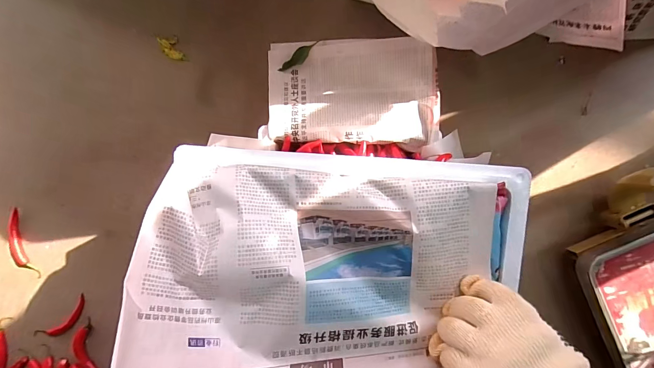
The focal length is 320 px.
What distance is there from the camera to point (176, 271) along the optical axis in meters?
0.314

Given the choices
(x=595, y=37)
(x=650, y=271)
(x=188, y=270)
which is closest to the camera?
(x=188, y=270)

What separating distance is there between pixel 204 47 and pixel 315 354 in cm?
62.3

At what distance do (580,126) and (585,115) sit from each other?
0.87 inches

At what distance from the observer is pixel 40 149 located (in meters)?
0.694

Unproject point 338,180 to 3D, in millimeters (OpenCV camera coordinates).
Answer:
(13, -4, 344)

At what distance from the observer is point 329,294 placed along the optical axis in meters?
0.326

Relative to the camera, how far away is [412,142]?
1.692 ft

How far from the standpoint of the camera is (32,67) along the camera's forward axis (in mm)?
678

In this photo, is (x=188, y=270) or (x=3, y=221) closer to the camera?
(x=188, y=270)

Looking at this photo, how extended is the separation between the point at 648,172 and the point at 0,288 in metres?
1.312

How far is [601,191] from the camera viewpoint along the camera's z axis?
0.647 metres

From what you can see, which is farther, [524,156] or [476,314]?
[524,156]

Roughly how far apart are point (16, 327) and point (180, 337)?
2.413 ft

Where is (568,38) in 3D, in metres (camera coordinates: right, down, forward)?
(0.361, -0.218, 0.483)

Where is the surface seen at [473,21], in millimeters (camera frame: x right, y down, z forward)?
(182, -202, 402)

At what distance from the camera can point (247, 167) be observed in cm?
34.3

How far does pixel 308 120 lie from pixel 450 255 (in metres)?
0.297

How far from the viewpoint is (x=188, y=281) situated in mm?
313

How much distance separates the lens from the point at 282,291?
1.038ft

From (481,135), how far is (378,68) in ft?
1.031

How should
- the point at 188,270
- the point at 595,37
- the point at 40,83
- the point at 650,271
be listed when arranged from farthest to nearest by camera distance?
the point at 40,83, the point at 650,271, the point at 595,37, the point at 188,270

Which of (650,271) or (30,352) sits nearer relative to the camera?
(650,271)
